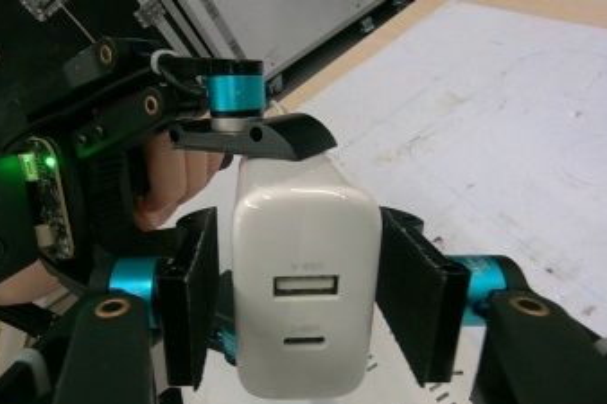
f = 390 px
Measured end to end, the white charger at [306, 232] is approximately 6.3 cm.
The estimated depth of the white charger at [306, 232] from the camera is 9.1 cm.
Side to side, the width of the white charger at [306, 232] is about 3.4 cm.
